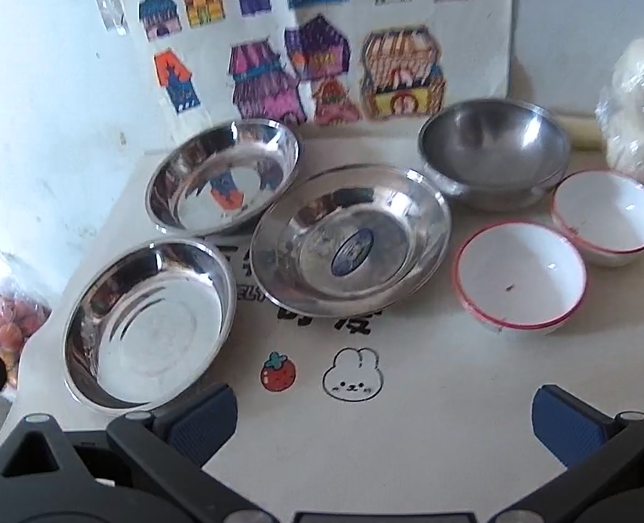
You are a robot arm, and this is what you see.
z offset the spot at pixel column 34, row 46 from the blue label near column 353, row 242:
88 millimetres
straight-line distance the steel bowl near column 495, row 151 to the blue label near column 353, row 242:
142 millimetres
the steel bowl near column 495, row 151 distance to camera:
361 millimetres
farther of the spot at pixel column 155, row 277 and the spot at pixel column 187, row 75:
the spot at pixel column 187, row 75
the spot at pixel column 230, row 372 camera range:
312 millimetres
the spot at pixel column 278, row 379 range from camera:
302 millimetres
